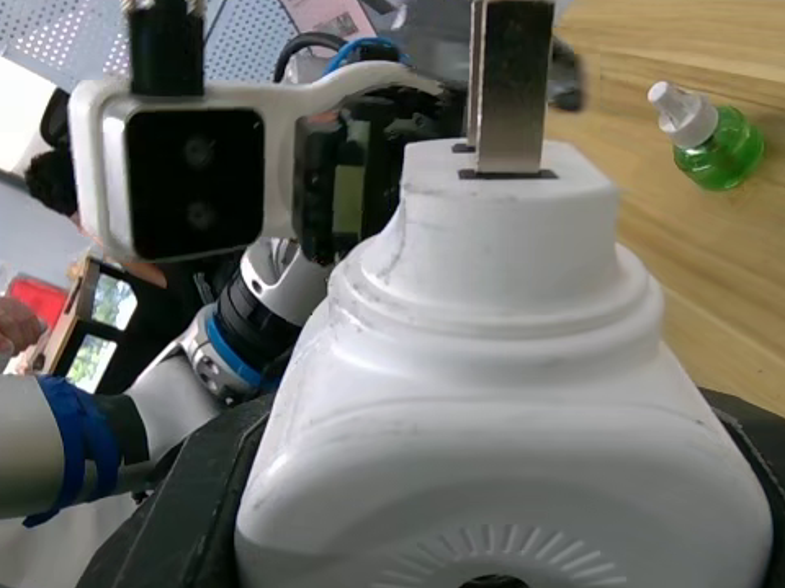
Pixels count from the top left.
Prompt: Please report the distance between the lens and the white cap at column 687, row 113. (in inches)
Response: approximately 14.5 in

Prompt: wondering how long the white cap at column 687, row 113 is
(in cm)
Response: approximately 4.5 cm

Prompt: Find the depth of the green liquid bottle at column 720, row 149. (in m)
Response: approximately 0.380 m

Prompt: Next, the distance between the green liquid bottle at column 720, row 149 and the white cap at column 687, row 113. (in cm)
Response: approximately 3.2 cm

